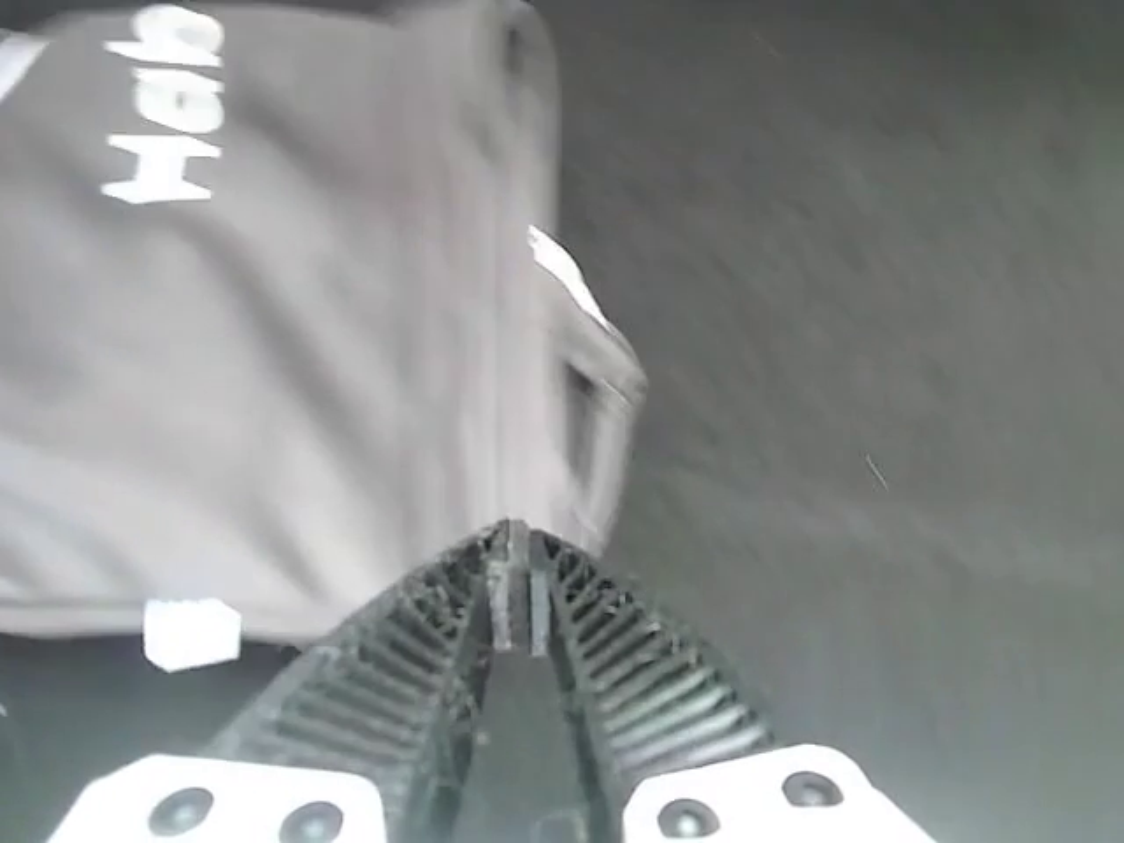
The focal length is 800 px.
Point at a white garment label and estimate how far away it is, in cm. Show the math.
Pixel: (188, 633)
Endpoints: (145, 637), (241, 634)
Size in the image = √((241 - 145)² + (637 - 634)²) = 96 px
Real size ≈ 2.6 cm
Distance = focal length × real size / size in the image = 800 × 2.6 / 96 = 21.7 cm
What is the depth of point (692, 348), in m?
0.241
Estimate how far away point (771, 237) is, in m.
0.242
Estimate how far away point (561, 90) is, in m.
0.238
